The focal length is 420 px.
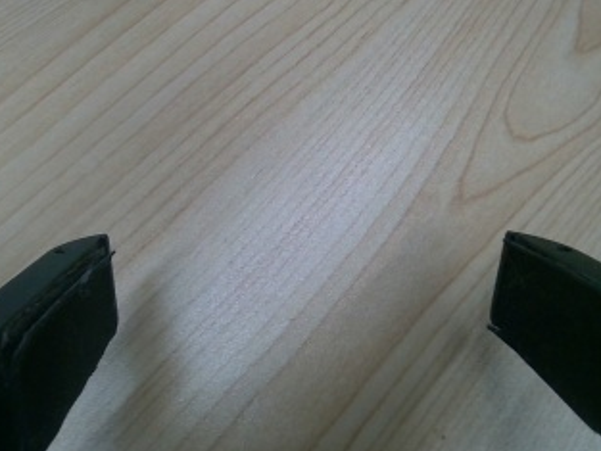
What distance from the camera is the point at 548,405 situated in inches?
4.12

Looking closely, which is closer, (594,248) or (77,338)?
(77,338)

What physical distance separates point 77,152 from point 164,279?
0.051 metres

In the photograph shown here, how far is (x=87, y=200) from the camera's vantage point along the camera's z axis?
0.385 ft

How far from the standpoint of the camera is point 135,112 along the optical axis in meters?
0.129

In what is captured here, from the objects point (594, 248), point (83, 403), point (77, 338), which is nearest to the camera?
point (77, 338)

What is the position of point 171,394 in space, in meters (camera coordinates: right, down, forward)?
(-0.032, 0.042, 0.100)

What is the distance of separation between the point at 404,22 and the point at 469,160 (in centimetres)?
5.6

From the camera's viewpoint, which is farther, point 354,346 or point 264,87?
point 264,87

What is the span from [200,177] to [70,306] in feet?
0.200

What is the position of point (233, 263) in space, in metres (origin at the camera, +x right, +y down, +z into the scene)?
(-0.019, 0.011, 0.113)

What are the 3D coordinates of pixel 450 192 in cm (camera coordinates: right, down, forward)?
(4.3, -0.9, 12.4)

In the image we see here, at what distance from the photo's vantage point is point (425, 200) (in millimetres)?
123

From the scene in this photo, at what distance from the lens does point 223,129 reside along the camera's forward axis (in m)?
0.128

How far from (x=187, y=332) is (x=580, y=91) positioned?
14.0 cm

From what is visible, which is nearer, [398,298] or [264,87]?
[398,298]

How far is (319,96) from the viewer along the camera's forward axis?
5.28 inches

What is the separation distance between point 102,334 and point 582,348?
8.8cm

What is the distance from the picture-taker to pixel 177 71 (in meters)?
0.135

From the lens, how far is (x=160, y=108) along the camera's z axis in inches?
5.11

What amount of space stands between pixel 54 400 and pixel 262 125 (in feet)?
0.304

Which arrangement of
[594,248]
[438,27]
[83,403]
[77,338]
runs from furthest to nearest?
[438,27] > [594,248] > [83,403] > [77,338]

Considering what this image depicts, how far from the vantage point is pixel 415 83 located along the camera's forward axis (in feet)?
0.451
